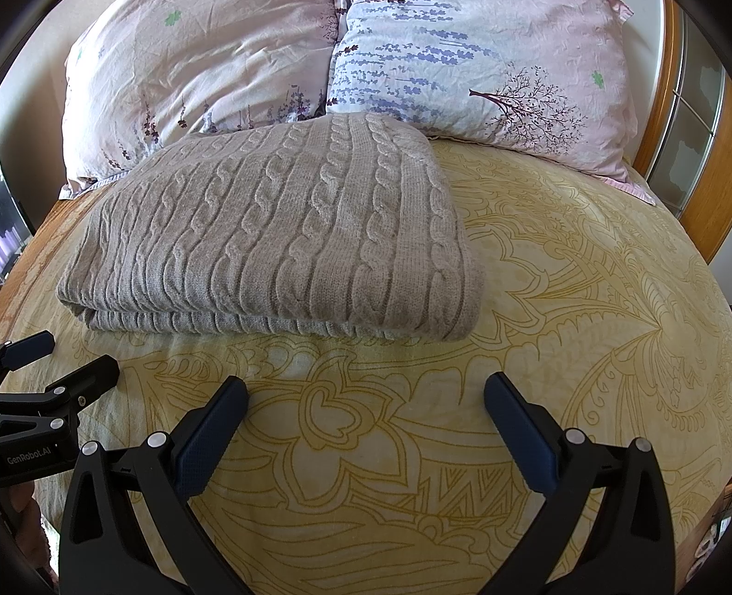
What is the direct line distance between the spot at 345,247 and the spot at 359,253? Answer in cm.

~0.7 centimeters

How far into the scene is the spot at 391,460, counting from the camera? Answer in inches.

~3.7 inches

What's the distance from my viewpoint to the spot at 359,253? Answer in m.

~0.105 meters

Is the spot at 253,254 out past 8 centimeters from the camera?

Yes

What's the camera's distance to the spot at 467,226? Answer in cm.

~17.7 centimeters

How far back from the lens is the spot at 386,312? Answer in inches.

~3.8 inches

